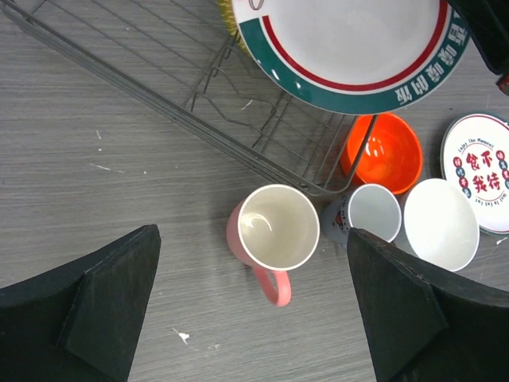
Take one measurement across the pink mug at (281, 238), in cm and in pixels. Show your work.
True size ≈ 8.4 cm
Opposite edges: (248, 264), (316, 212)
Apparent size = √((316 - 248)² + (264 - 212)²) = 86 px
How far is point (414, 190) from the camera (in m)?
0.427
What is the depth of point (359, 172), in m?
0.448
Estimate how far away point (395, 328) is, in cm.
9.9
